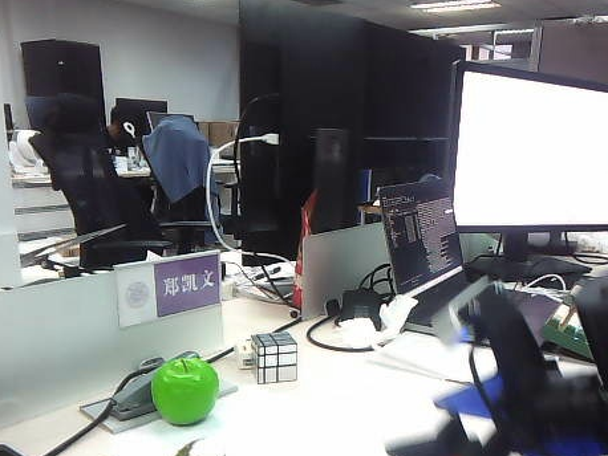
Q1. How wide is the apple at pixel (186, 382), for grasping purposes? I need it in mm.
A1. 77 mm

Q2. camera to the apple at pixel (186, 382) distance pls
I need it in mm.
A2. 711 mm

